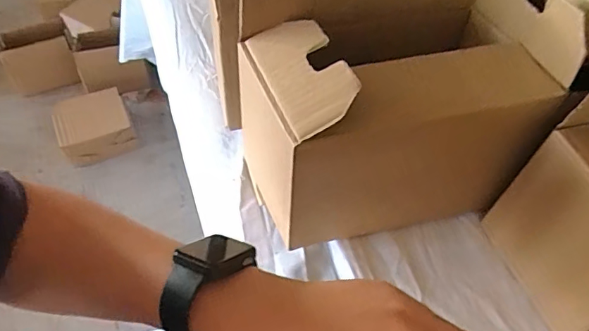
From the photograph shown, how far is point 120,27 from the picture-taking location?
4.140ft

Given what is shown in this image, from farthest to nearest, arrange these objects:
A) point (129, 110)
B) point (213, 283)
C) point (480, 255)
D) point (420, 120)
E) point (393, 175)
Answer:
point (129, 110) → point (480, 255) → point (393, 175) → point (420, 120) → point (213, 283)

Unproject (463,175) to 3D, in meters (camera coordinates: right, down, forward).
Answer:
(0.159, 0.009, 0.455)

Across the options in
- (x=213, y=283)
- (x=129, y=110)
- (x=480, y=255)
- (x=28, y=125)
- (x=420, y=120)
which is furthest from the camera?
(x=129, y=110)

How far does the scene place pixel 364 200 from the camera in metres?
0.452

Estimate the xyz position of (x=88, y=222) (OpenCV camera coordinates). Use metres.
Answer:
(-0.128, 0.035, 0.301)

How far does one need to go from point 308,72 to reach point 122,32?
1.043 meters

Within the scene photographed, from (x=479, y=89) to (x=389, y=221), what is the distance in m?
0.164

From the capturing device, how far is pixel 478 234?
0.510 meters

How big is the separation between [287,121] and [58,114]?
1.161 m

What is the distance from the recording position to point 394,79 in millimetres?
390

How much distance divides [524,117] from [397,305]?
0.749ft

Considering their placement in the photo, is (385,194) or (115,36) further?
(115,36)

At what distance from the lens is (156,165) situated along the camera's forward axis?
133.4 centimetres

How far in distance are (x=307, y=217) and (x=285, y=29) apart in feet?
0.560

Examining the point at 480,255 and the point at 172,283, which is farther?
the point at 480,255

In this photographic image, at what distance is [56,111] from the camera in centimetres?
133.6

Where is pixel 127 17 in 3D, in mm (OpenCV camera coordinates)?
(-442, -392, 1263)

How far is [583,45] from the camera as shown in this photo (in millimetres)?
372

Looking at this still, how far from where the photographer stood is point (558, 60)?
0.391m

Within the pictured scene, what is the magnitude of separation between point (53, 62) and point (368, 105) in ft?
4.138

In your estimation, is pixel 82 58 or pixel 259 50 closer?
pixel 259 50

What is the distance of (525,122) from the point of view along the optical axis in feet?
1.344
